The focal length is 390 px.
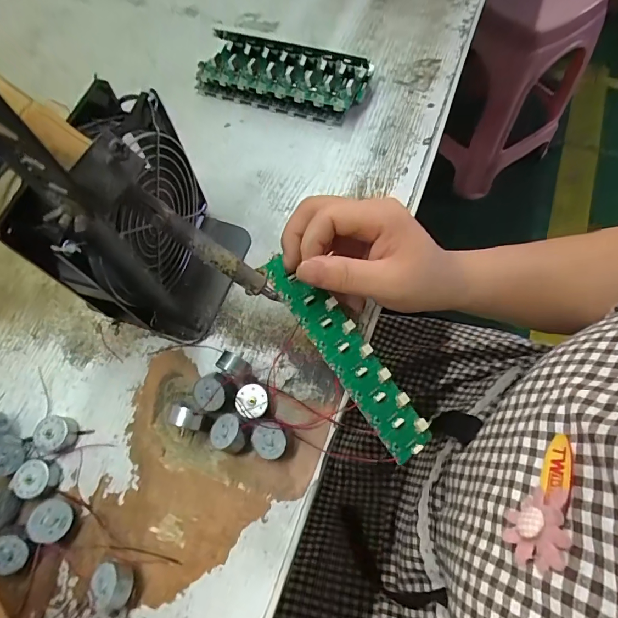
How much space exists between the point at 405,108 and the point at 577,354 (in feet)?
0.907

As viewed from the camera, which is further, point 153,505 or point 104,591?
point 153,505

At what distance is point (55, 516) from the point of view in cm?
24.4

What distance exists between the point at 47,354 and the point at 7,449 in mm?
72

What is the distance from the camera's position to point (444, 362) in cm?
50.2

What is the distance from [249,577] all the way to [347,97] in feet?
1.276

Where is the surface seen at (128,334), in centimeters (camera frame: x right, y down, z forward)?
(-14.1, 2.0, 30.4)

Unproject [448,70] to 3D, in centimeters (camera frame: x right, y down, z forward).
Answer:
(14.3, -24.4, 40.1)

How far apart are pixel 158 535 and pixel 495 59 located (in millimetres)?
1029

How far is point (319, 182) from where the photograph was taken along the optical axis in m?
0.351

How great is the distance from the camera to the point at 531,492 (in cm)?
20.4

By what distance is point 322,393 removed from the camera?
281mm

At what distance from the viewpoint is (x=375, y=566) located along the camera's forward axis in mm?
417

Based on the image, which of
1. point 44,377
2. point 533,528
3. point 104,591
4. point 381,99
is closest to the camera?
point 533,528

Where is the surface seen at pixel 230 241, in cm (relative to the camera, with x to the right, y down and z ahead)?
(-6.9, -5.9, 34.3)

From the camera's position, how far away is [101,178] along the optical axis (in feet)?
0.535

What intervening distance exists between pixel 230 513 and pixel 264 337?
12.1 centimetres

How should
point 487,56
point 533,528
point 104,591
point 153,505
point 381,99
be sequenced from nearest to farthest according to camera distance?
point 533,528
point 104,591
point 153,505
point 381,99
point 487,56

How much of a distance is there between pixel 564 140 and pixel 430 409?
40.73 inches

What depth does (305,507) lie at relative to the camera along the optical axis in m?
0.253

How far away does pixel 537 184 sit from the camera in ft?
4.123

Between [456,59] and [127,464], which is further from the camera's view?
[456,59]

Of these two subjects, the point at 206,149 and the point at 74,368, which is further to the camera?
the point at 206,149
